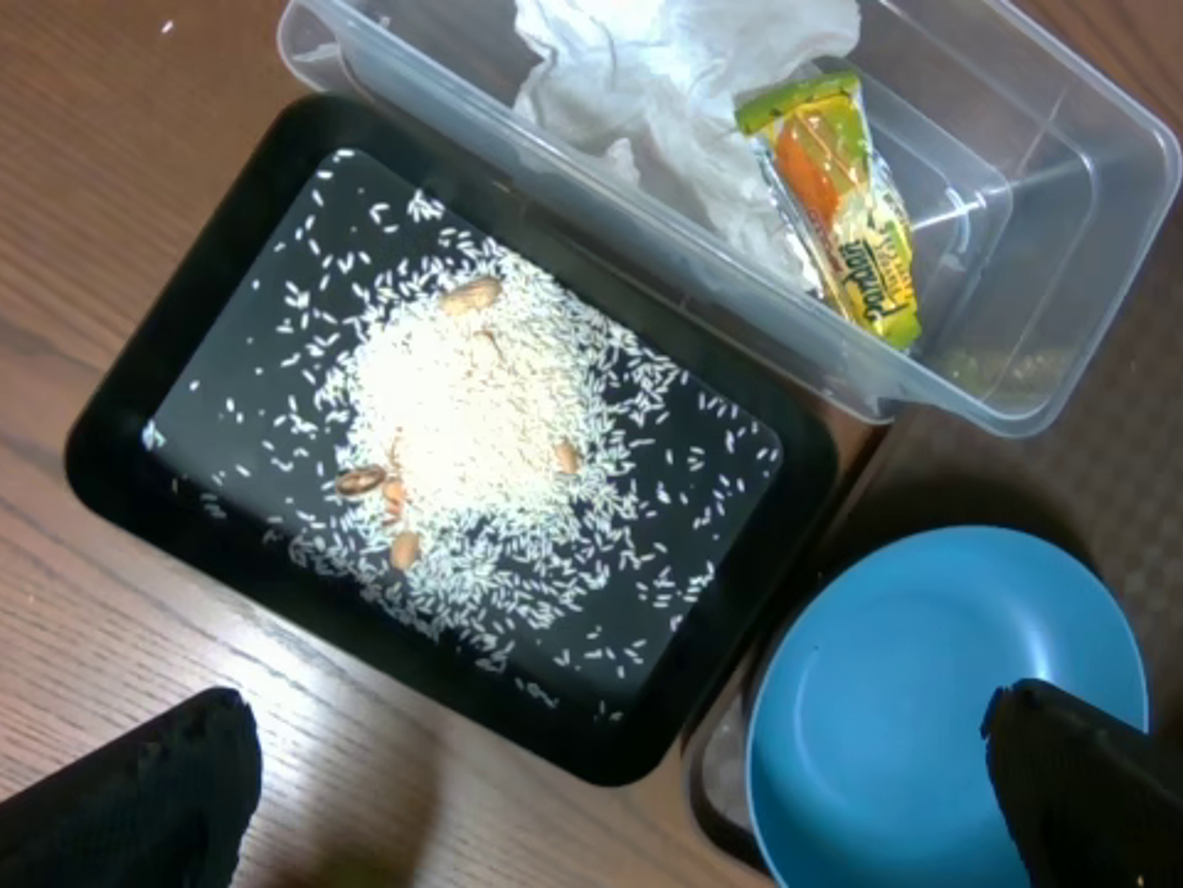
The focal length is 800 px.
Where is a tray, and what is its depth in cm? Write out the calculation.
Position in the image: (176, 477)
Edge pixels: (178, 269), (753, 625)
Span in the image = sqrt((753 - 178)^2 + (625 - 269)^2) = 676 px
True span ≈ 29.5 cm
Depth = focal length * true span / span in the image = 800 * 29.5 / 676 = 34.9 cm
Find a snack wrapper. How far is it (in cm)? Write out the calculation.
Position in the image: (804, 124)
Edge pixels: (797, 234), (899, 197)
Span in the image = sqrt((899 - 797)^2 + (234 - 197)^2) = 109 px
True span ≈ 4.8 cm
Depth = focal length * true span / span in the image = 800 * 4.8 / 109 = 35.2 cm
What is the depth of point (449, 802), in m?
0.372
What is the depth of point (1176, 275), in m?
0.420
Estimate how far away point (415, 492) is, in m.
0.354
